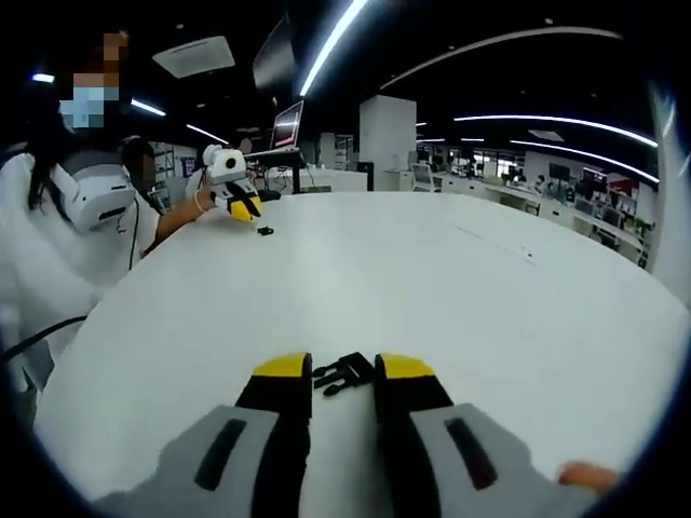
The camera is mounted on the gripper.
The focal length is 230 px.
At which pixel can you see a white table, and how far away, in cm? Answer: (432, 280), 23 cm
Tell me by how much pixel (405, 175) is farther from the camera than pixel (315, 325). (in cm) No need to be exact. Answer: 375 cm
